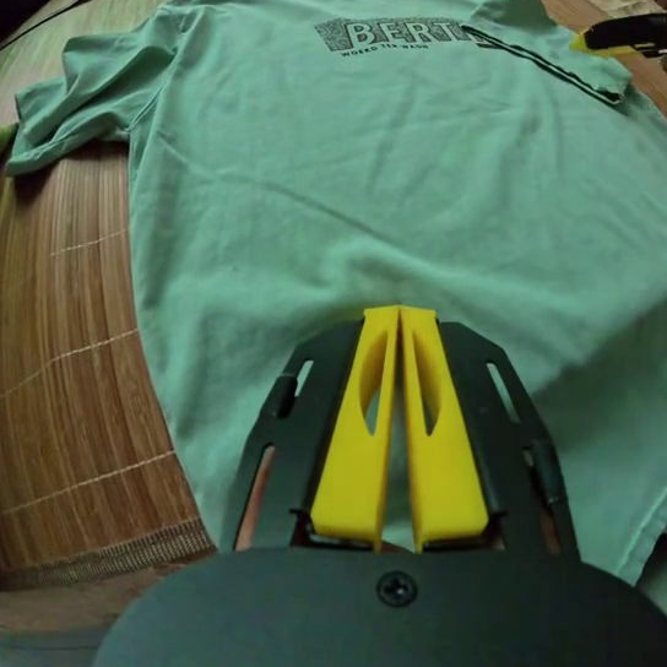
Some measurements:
lens-to-spot at pixel <630, 434> distance (cm)	17.1
the spot at pixel <85, 320> depth (cm)	17.6
the spot at pixel <533, 131> depth estimate (cm)	22.4
how much farther the spot at pixel <407, 199> is than the spot at pixel <161, 421> (cm)	3.7
camera depth of the spot at pixel <342, 499> (cm)	6.6
